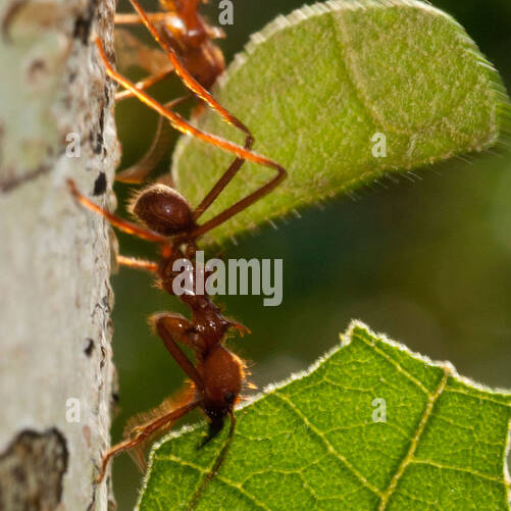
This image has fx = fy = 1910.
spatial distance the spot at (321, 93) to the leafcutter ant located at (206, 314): 1.5 centimetres
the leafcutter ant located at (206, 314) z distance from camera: 7.6 centimetres
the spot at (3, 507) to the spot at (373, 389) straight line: 1.6 centimetres
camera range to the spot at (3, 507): 5.0 centimetres
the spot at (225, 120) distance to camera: 6.7 centimetres
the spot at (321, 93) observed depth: 6.3 centimetres
